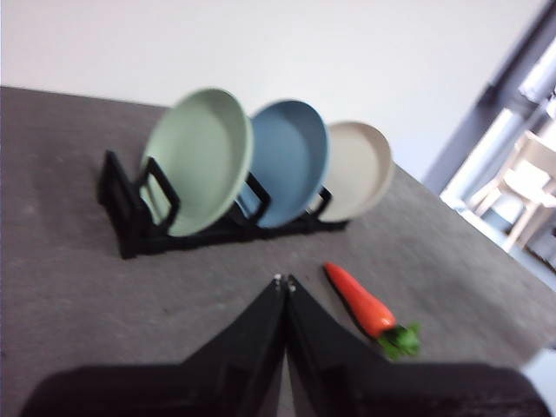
Prompt: What would the camera-frame (x right, y down, z forward) coordinates of the carrot be, in metres, if you shifted the origin to the gripper's fingertips?
Response: (0.118, 0.116, 0.380)

